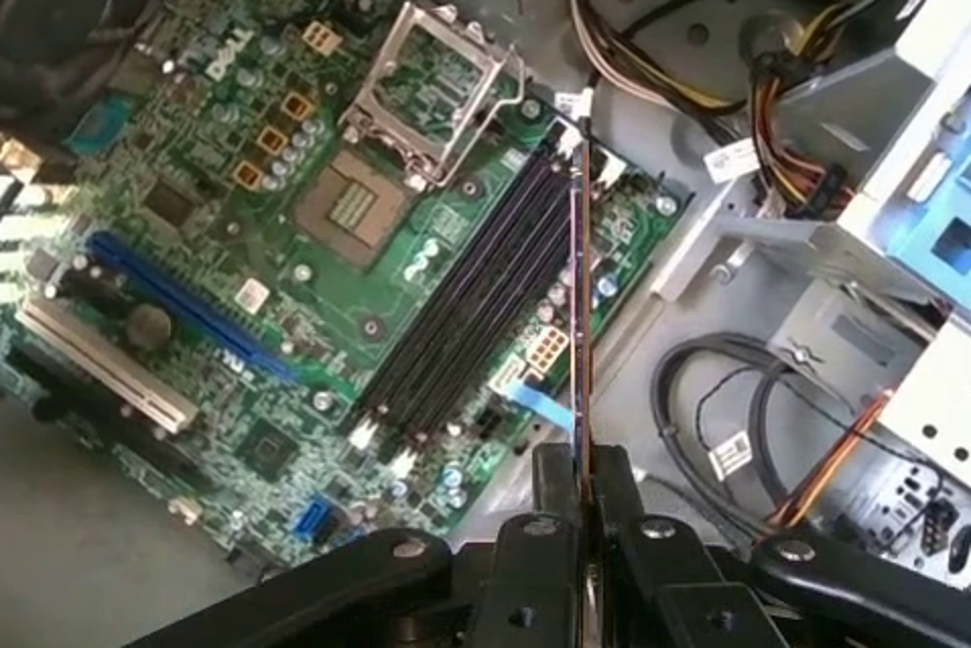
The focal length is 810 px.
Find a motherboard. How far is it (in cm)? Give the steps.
Position in the image: (291, 303)
Edges: (158, 498), (488, 42)
Apparent size = sqrt((488 - 158)^2 + (498 - 42)^2) = 563 px
Physical size ≈ 24.8 cm
Depth = focal length * physical size / apparent size = 810 * 24.8 / 563 = 35.7 cm
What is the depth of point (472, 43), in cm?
32.2
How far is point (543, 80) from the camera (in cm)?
35.8
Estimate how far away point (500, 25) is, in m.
0.29
